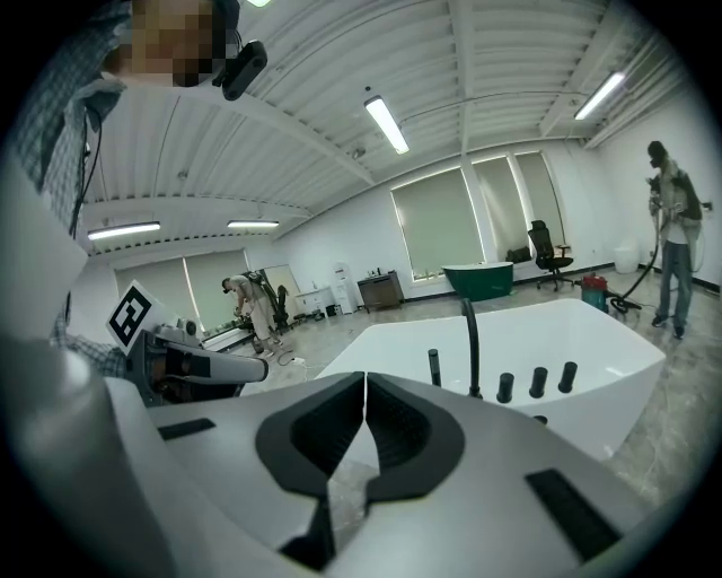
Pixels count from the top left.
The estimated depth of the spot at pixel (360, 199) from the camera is 12 feet.
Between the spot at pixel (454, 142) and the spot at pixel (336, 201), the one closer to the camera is the spot at pixel (454, 142).
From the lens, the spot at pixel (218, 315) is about 12 feet away.
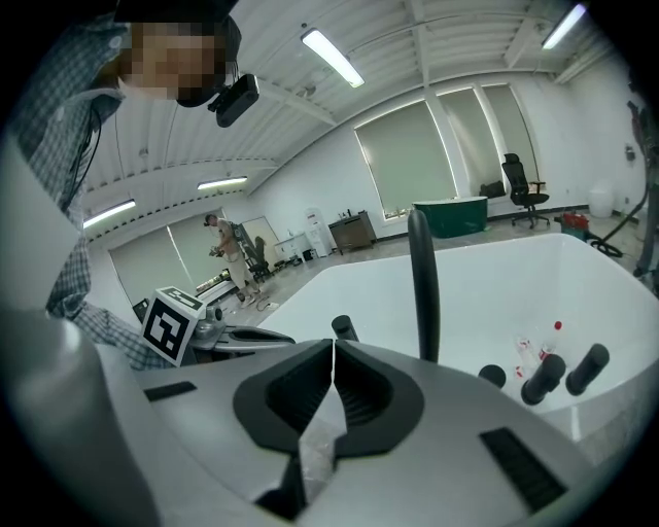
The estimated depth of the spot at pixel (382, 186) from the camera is 10 feet.
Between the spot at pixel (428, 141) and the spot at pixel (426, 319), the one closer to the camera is the spot at pixel (426, 319).
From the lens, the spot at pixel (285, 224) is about 15 feet away.
